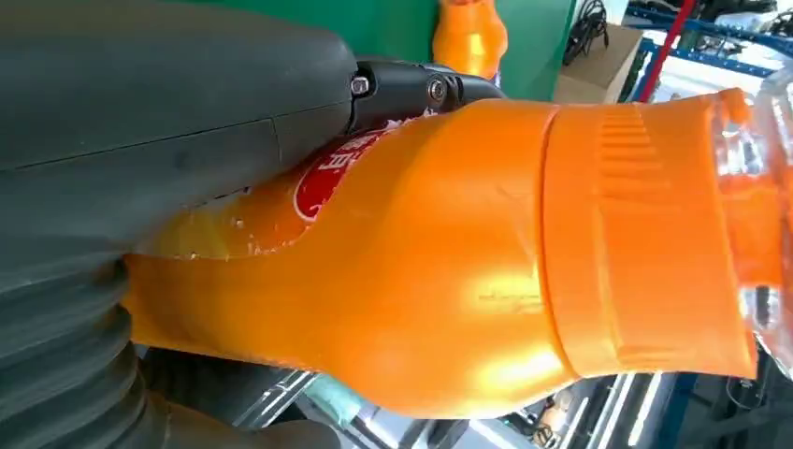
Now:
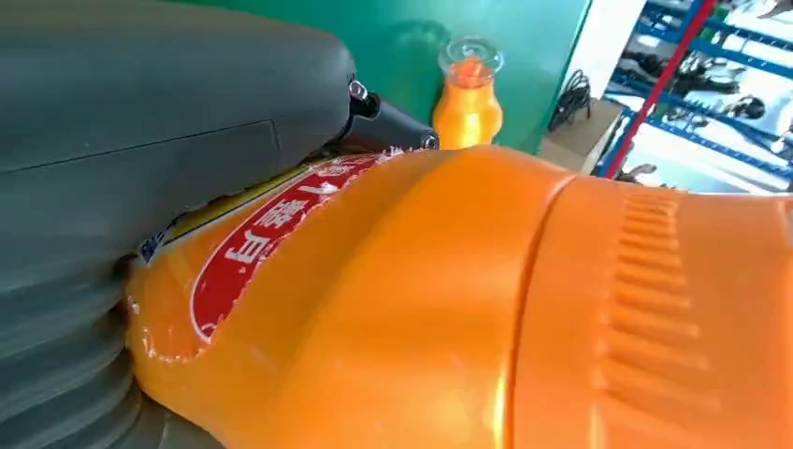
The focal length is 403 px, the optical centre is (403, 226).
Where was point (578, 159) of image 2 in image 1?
[598, 91]
